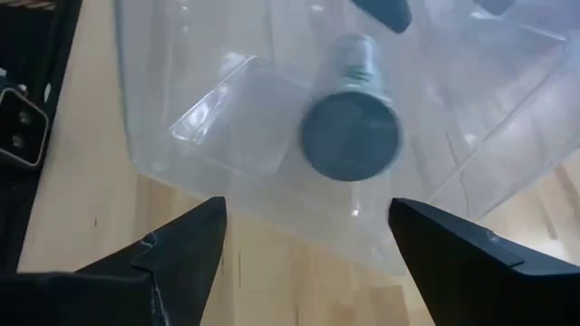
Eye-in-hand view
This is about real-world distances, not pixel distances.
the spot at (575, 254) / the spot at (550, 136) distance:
13.2 cm
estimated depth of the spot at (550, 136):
33.1 cm
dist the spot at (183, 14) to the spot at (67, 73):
12.1 cm
